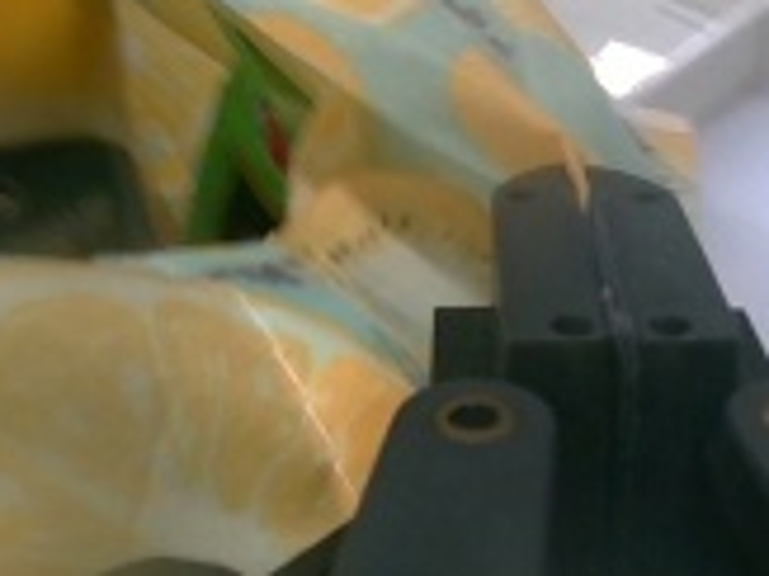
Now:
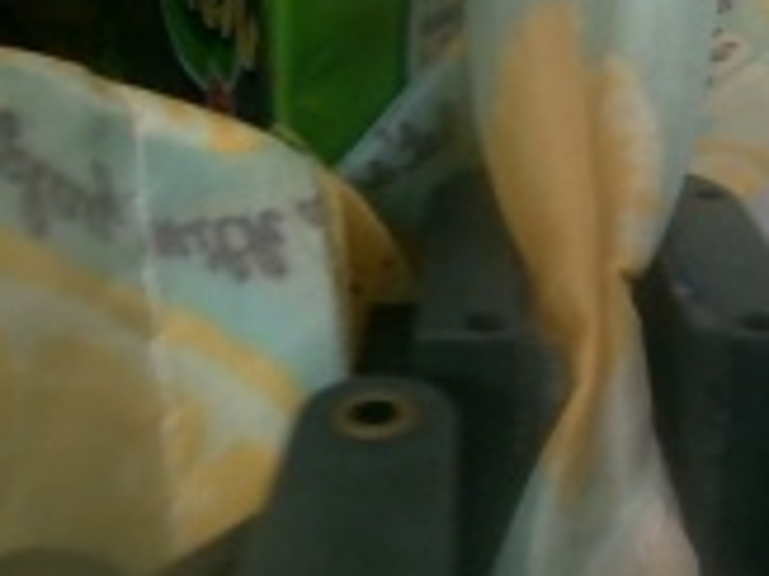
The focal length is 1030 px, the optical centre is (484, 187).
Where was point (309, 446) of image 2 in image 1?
on the gripper
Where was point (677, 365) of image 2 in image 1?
on the gripper
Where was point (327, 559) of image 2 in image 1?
on the gripper
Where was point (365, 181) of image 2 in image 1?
out of view
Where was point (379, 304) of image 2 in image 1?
on the gripper
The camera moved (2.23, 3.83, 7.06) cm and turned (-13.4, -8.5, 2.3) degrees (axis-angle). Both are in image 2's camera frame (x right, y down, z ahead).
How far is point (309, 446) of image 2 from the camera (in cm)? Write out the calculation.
In image 1: it moves with the camera, so can't triangulate
Estimated depth ≈ 6.6 cm
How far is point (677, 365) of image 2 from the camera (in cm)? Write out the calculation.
In image 1: it moves with the camera, so can't triangulate
Estimated depth ≈ 7.8 cm
